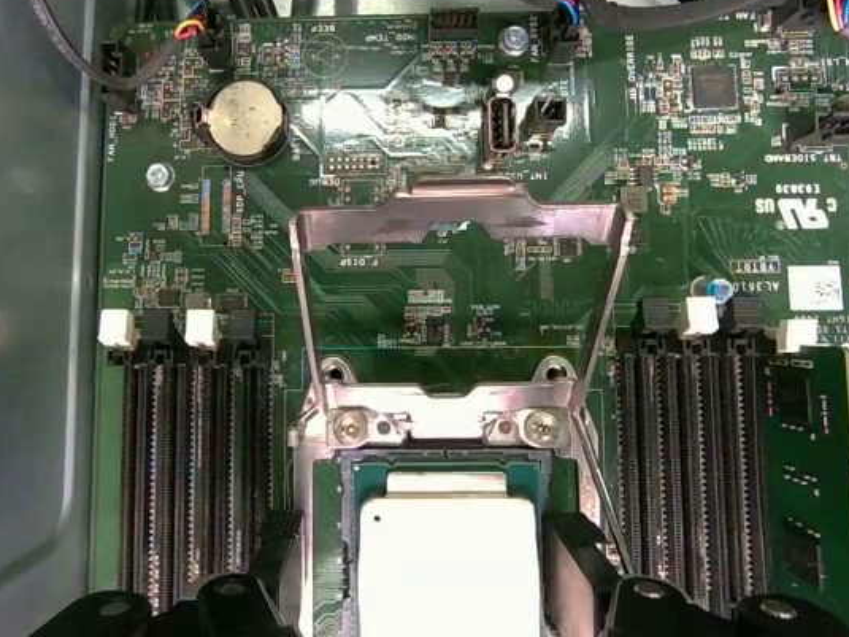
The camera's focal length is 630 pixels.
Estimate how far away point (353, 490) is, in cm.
15.3
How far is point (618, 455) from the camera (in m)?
0.15
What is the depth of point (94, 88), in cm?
16.6
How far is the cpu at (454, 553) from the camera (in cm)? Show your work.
Actual span ≈ 4.3 cm
Edge pixels: (356, 553), (538, 553)
Span in pixels = 538 − 356 = 182 px
Depth = focal length × actual span ÷ span in pixels = 630 × 4.3 ÷ 182 = 14.9 cm
